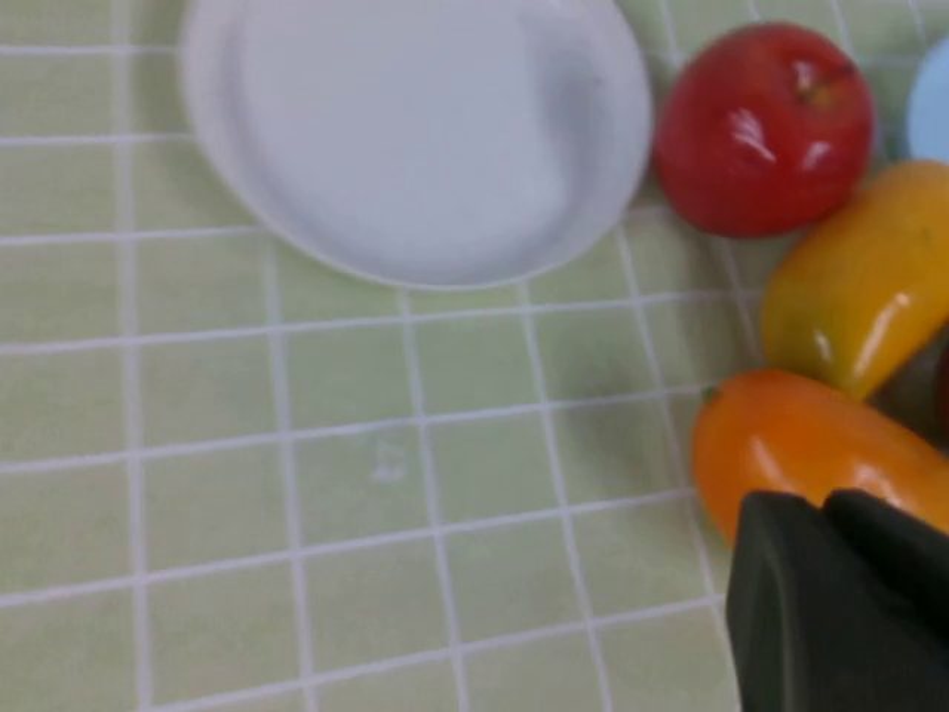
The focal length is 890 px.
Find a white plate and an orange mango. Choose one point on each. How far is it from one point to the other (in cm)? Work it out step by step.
White plate: pixel (417, 134), depth ≈ 35.9 cm
Orange mango: pixel (794, 447), depth ≈ 28.7 cm
Gap across the image ≈ 17.2 cm
Depth gap = 35.9 − 28.7 = 7.2 cm
Total distance = √(gap across the image² + depth gap²) = √(17.2² + 7.2²) = 18.6 cm
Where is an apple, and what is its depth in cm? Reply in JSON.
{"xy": [764, 129], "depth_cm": 31.7}
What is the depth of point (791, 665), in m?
0.074
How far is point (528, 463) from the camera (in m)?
0.322
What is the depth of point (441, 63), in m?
0.374
